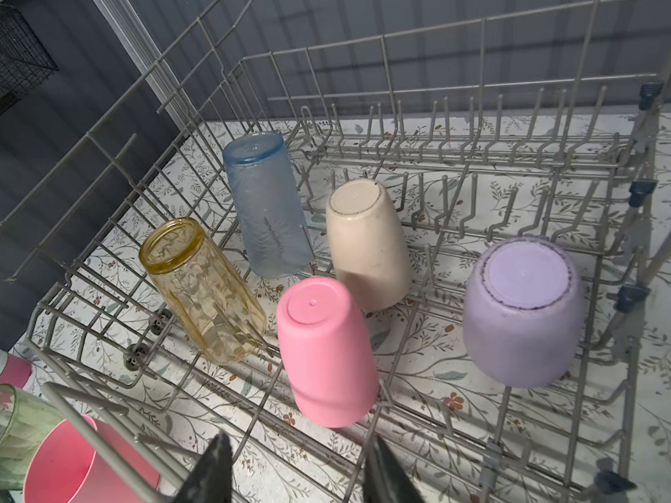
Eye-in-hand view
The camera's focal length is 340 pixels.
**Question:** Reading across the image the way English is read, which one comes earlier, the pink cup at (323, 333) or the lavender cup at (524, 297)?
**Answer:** the pink cup

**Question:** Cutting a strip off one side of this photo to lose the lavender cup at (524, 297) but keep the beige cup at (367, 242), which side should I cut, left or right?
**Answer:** right

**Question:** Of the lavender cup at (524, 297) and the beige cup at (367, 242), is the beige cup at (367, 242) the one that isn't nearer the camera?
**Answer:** yes

